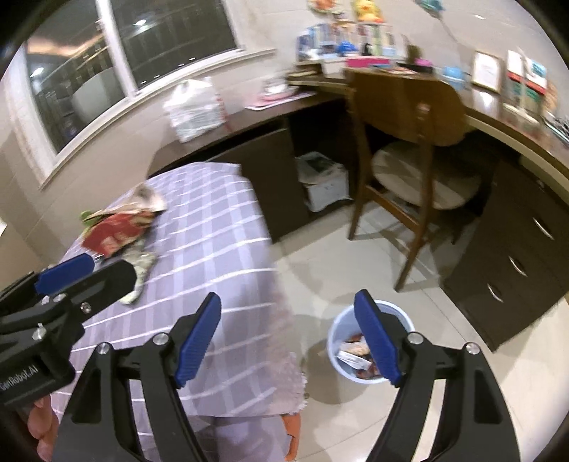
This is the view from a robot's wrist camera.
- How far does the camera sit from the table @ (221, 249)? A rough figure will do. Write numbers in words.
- twenty-two centimetres
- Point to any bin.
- (350, 350)
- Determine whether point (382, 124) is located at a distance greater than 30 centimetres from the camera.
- yes
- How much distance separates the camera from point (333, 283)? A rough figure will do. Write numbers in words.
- ninety-five centimetres
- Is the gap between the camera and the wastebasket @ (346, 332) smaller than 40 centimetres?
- no
